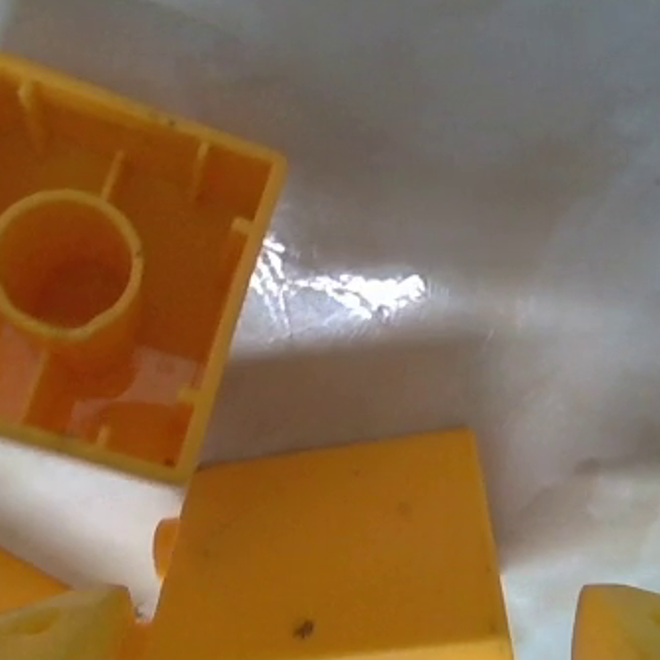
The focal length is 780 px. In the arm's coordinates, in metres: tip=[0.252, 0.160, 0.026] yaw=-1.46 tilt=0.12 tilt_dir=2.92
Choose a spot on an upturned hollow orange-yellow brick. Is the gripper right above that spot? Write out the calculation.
Upturned hollow orange-yellow brick: pixel (44, 285)
Going straight down, the gripper lands at: (355, 624)
Gap right in the image ~ -0.032 m
Gap up in the image ~ 0.042 m
Image right, in the arm's axes = (cos(yaw), sin(yaw)) = (cos(-1.46), sin(-1.46)) = (0.111, -0.994)
Image up, in the arm's axes = (-sin(yaw), cos(yaw)) = (0.994, 0.111)
Move = gap right * image right + gap up * image up = -0.032 * (0.111, -0.994) + 0.042 * (0.994, 0.111) = (0.038, 0.036) m
Goal = tip + move = (0.252, 0.160) + (0.038, 0.036) = (0.290, 0.196) m
Distance to move = sqrt(0.038**2 + 0.036**2) = 0.052 m
Lined up (within 0.02 m)? 0.052 >= 0.02, so no
